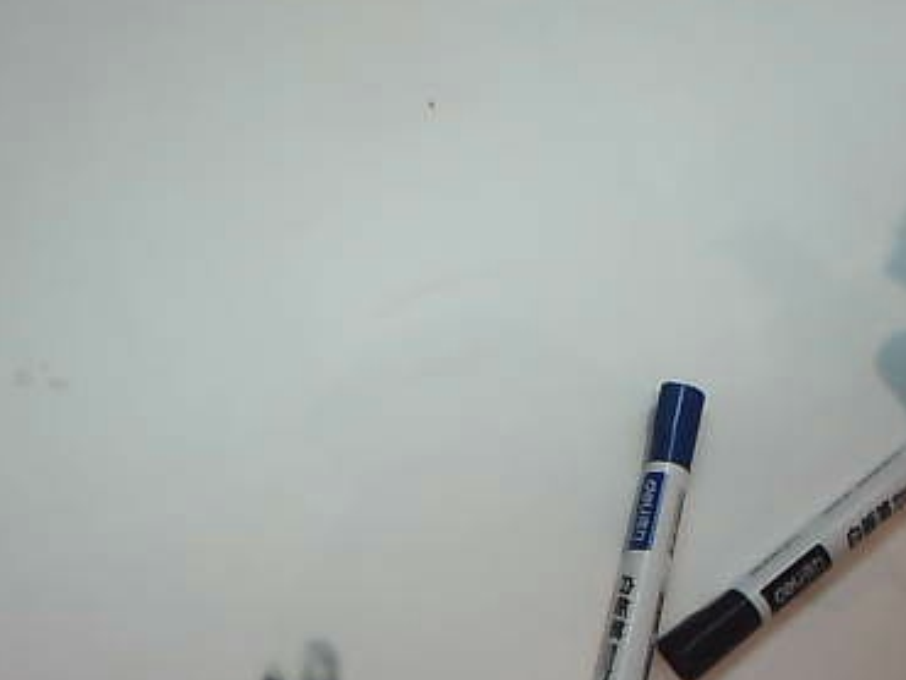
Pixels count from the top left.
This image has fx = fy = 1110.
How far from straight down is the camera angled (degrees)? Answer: 26
